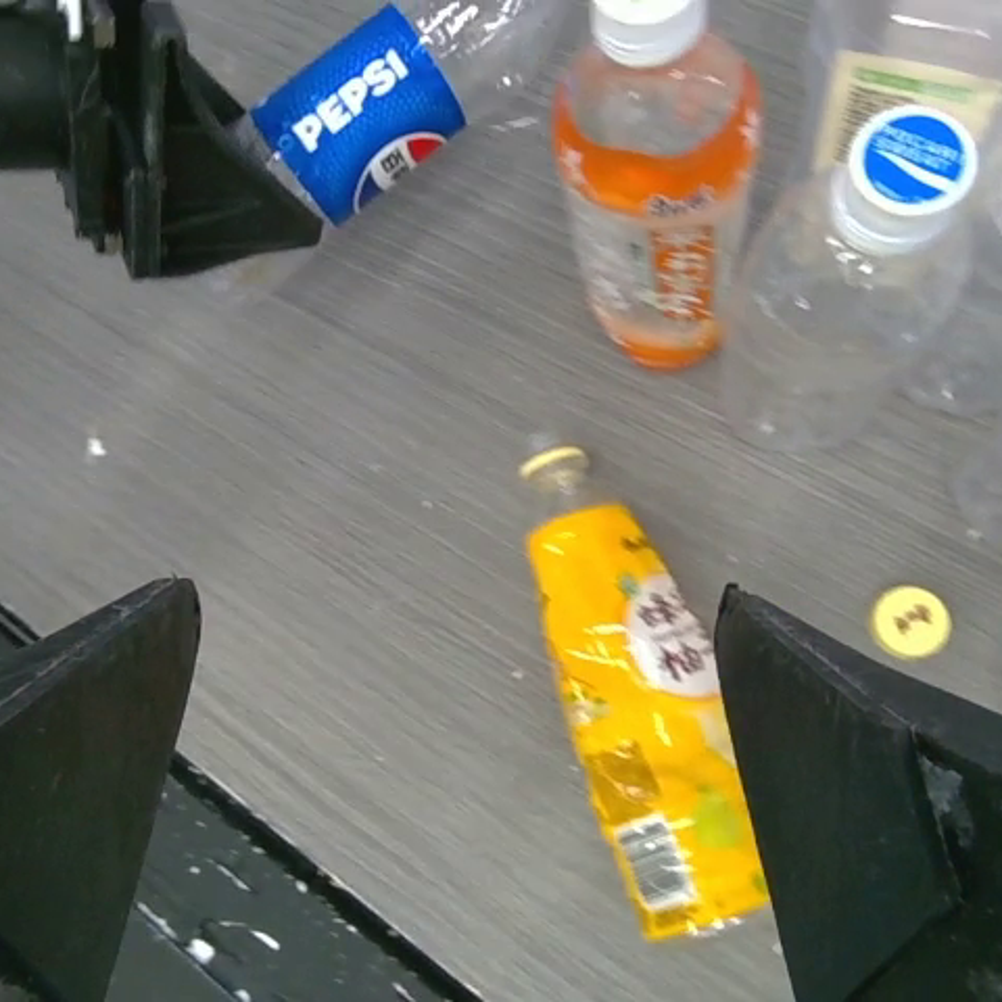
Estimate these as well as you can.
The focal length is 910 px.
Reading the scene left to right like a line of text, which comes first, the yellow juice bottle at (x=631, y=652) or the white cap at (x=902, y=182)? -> the yellow juice bottle
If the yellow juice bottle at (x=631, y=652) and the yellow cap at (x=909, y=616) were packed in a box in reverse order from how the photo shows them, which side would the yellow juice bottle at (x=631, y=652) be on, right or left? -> right
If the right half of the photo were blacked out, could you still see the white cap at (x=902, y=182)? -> no
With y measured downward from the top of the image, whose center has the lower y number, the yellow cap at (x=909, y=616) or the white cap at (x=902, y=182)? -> the white cap
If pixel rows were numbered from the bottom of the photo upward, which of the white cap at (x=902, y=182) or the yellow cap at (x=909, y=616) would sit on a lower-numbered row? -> the yellow cap
